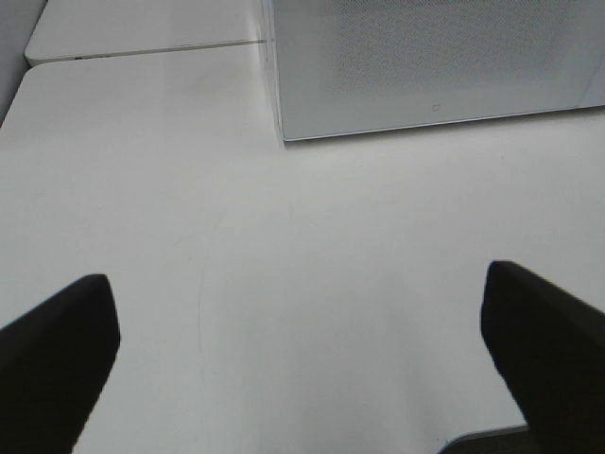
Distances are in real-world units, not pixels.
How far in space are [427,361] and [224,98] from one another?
416 mm

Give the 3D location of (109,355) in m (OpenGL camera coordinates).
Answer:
(-0.048, -0.037, -0.117)

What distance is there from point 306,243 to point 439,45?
0.24m

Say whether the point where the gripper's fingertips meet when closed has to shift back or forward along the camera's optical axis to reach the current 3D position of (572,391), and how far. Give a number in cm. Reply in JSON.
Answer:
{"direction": "back", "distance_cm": 3.3}

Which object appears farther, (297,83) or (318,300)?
(297,83)

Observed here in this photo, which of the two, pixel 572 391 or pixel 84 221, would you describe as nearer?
pixel 572 391

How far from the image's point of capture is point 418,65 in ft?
1.58

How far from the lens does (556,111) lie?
0.57m

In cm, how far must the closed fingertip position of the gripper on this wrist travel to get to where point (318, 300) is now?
29.9

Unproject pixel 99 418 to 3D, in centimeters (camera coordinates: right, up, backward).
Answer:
(-15.1, -16.0, -35.5)

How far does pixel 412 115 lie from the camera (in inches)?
21.11

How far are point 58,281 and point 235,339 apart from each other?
0.598ft

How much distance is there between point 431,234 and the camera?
458 mm

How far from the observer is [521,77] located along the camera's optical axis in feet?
1.68

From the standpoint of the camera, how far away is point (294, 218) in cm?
47.8

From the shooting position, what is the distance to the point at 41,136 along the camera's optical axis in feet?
1.92

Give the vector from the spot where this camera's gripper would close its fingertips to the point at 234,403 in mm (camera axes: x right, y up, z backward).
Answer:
(-50, -119, -237)

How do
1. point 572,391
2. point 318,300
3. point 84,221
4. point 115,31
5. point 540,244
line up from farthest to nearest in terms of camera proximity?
1. point 115,31
2. point 84,221
3. point 540,244
4. point 318,300
5. point 572,391

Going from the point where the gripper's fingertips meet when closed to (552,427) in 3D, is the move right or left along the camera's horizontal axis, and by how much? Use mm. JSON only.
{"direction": "right", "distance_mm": 51}

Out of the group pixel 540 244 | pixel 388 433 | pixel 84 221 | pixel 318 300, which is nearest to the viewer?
pixel 388 433

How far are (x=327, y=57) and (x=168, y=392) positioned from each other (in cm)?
32.9

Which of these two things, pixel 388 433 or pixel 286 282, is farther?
pixel 286 282

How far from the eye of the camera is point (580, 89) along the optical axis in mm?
535

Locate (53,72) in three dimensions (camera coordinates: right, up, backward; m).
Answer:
(-0.358, 0.193, -0.681)

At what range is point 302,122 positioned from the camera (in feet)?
1.70

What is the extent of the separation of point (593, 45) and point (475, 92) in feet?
0.40

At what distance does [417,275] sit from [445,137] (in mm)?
201
